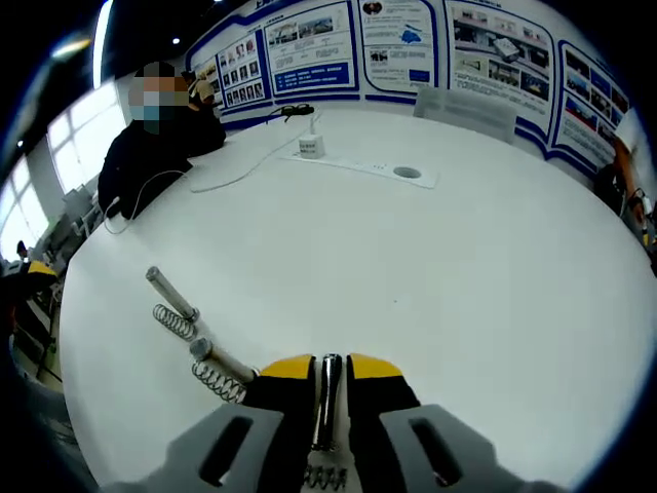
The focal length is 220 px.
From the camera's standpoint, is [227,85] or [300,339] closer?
[300,339]

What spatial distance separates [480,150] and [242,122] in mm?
3475

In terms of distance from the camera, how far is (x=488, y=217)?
8.35 inches

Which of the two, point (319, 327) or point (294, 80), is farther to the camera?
point (294, 80)

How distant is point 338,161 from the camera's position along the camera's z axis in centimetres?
33.8

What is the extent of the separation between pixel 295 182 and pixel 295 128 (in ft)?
1.325

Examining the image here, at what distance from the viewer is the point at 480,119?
0.557 meters

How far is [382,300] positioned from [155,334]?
0.654ft

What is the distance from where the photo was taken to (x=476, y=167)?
0.319m

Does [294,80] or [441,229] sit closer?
[441,229]

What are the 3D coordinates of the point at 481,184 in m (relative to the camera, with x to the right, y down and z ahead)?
(0.240, -0.111, 0.272)

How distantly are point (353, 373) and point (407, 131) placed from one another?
584 millimetres

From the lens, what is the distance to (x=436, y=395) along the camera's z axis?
0.321 feet

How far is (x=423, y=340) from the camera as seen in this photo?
0.126 meters

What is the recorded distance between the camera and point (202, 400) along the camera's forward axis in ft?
0.333

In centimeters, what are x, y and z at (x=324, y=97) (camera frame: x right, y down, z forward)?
(-7.8, -171.4, 190.6)

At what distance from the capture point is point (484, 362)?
10.6 centimetres

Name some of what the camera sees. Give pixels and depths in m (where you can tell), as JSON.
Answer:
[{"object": "spring", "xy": [323, 476]}, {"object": "table", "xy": [462, 258], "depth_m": 0.172}]
